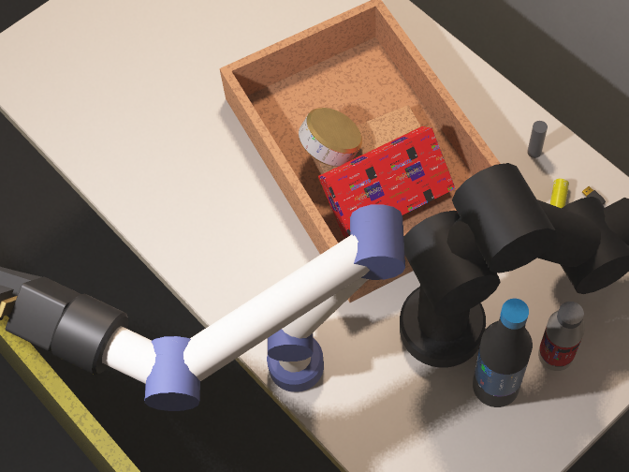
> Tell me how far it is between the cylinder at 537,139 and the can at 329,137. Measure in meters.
0.29 meters
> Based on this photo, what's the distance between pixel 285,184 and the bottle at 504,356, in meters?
0.41 meters
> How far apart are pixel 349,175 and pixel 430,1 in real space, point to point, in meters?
0.83 meters
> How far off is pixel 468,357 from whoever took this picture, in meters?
1.44 meters
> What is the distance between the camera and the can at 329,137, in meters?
1.52 meters
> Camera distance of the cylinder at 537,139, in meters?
1.55 meters
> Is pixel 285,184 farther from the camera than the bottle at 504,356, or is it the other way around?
pixel 285,184
